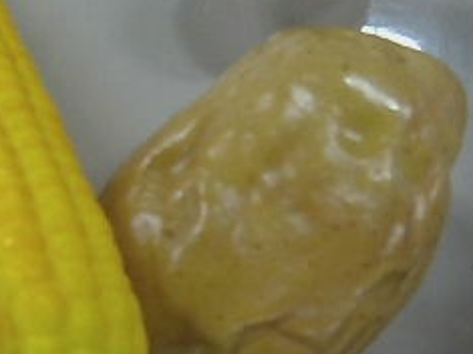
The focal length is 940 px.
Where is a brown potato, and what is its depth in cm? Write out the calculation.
Location: (280, 216)
Opposite edges: (145, 145), (376, 332)
Size in the image = √((376 - 145)² + (332 - 145)²) = 297 px
True size ≈ 5.3 cm
Distance from the camera = focal length · true size / size in the image = 940 · 5.3 / 297 = 16.8 cm
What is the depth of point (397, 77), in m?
0.171
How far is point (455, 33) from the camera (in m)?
0.247
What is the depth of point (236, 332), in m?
0.157
